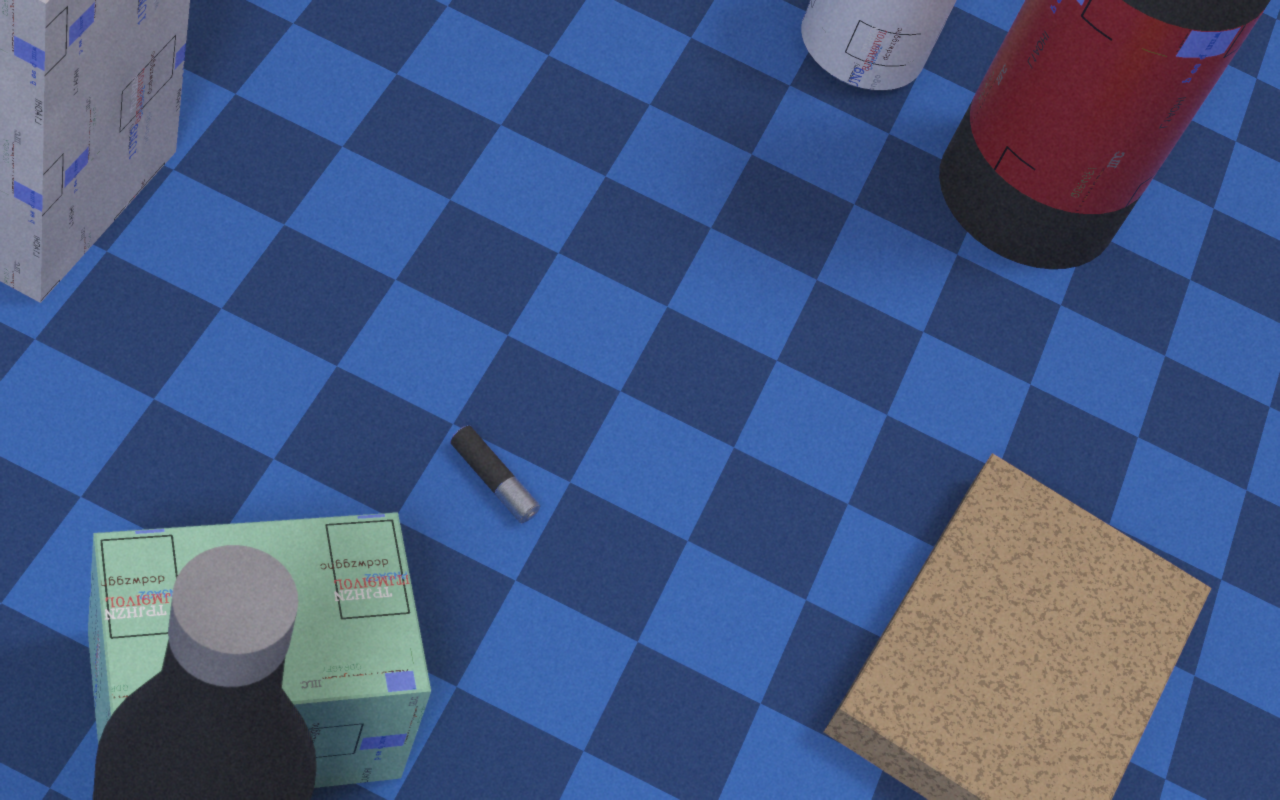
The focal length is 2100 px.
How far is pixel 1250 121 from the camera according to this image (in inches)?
41.43

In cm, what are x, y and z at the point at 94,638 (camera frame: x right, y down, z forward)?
(-18.5, 8.1, 71.1)

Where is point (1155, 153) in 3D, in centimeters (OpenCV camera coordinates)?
(22.2, -10.6, 90.5)

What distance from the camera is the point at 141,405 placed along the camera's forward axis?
0.80 m

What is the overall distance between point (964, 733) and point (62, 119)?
1.305ft

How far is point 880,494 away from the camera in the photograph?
863 millimetres

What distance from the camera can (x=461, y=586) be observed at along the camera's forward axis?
2.595 ft

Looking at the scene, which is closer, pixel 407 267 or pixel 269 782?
pixel 269 782

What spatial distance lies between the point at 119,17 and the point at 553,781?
315mm

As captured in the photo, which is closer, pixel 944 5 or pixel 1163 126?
pixel 1163 126

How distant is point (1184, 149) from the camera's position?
3.375ft

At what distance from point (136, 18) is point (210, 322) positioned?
0.13m

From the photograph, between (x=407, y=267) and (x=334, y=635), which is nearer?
(x=334, y=635)

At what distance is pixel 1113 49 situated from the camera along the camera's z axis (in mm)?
853

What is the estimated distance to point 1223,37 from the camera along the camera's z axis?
845mm

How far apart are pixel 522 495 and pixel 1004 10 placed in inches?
16.13

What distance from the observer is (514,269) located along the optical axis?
885 millimetres
